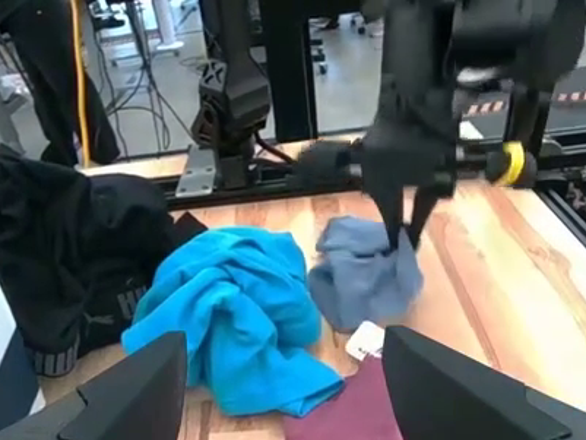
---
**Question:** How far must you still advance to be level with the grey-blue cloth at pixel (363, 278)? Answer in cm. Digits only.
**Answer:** 29.9

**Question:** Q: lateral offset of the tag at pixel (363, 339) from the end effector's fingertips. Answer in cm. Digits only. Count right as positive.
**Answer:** +8.8

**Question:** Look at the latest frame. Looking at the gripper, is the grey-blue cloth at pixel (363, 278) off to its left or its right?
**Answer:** right

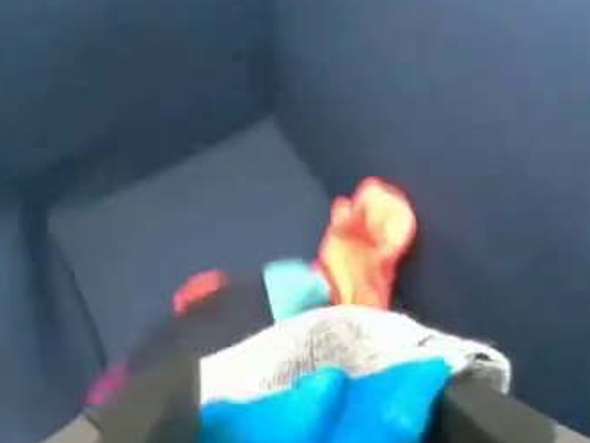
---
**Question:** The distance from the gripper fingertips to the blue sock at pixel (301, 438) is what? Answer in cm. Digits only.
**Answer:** 2.3

